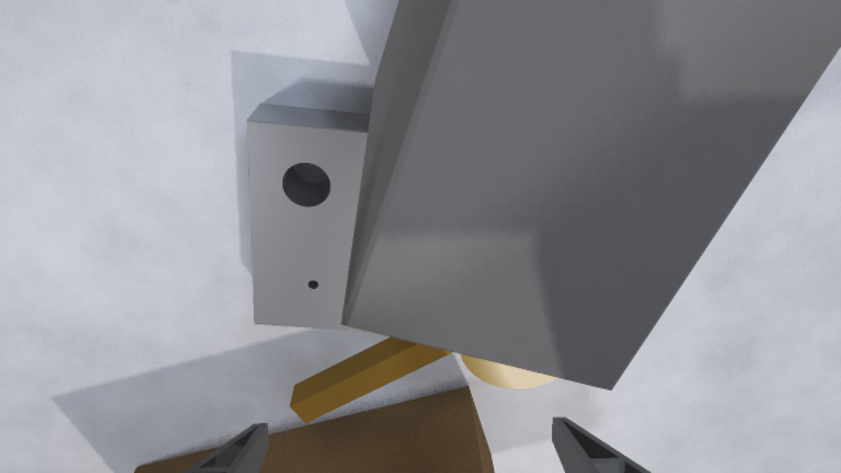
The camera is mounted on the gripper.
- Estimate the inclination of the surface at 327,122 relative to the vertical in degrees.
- ~2 degrees.
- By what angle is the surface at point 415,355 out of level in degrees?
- ~0 degrees.
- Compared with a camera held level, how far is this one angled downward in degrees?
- ~62 degrees.
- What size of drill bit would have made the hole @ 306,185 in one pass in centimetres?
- ~1.9 centimetres.
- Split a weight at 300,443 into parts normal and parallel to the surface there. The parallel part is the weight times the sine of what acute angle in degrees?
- ~90 degrees.
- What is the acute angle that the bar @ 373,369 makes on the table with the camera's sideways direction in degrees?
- ~30 degrees.
